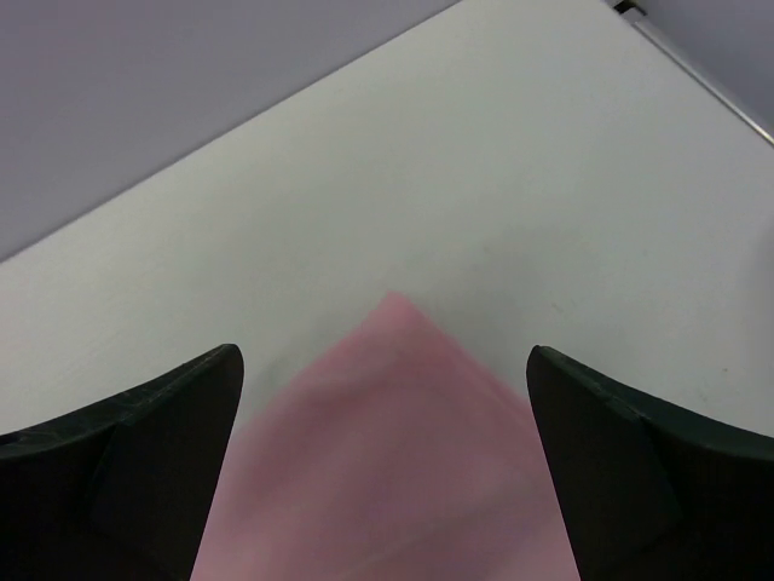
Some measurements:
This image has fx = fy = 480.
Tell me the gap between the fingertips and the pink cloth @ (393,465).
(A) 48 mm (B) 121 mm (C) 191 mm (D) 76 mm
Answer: D
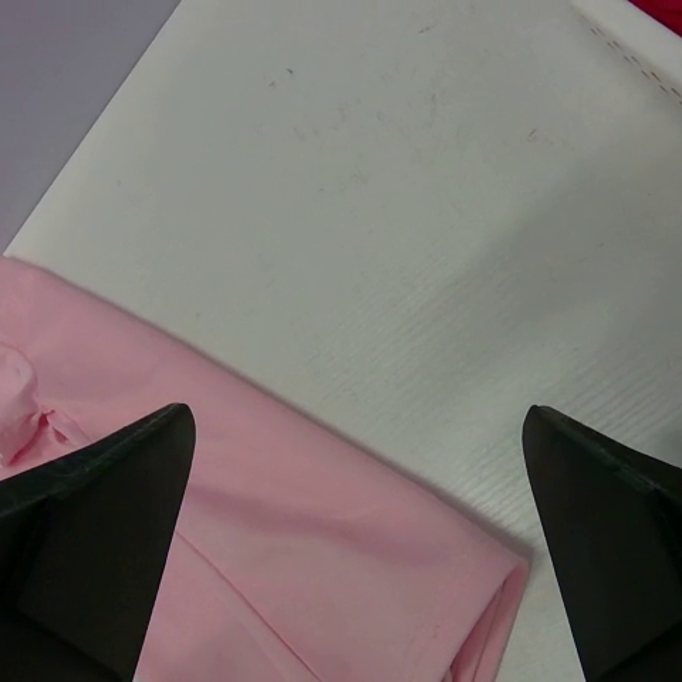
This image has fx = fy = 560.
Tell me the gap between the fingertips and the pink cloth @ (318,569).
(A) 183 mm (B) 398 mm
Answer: A
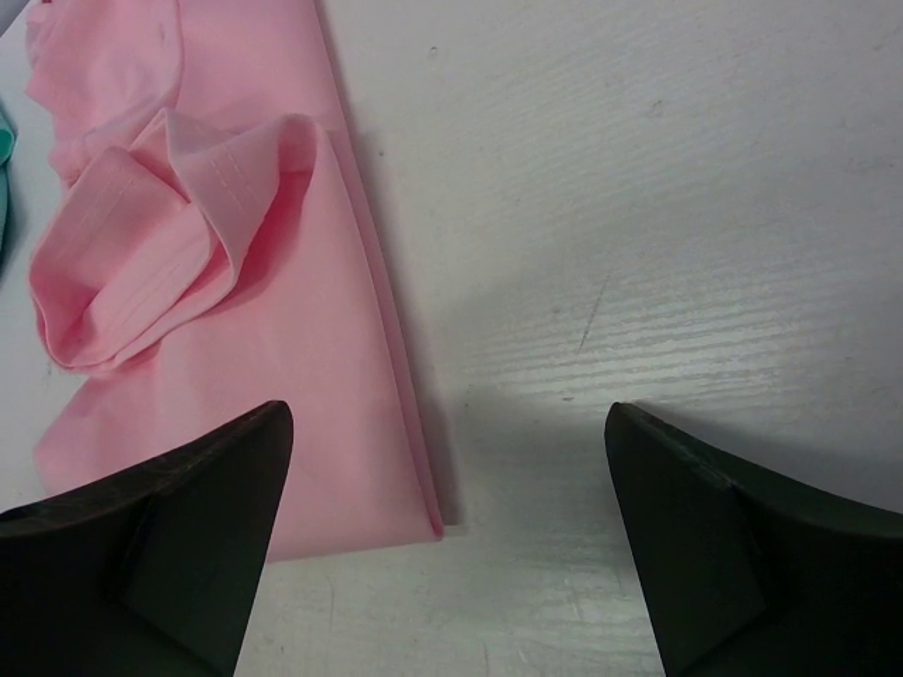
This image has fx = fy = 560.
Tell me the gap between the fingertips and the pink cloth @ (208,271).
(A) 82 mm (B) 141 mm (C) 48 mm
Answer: B
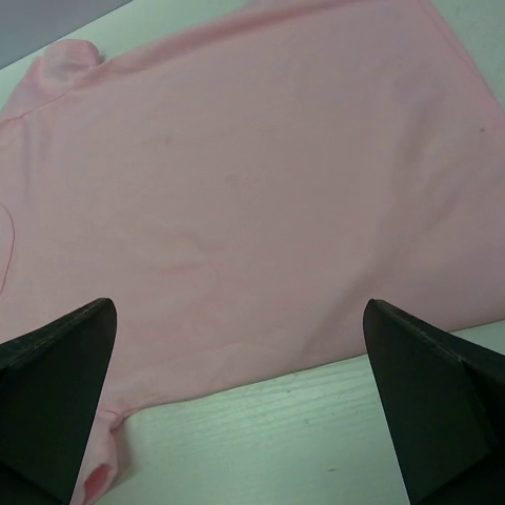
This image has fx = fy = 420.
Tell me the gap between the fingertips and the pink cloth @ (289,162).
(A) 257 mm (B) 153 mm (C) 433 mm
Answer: A
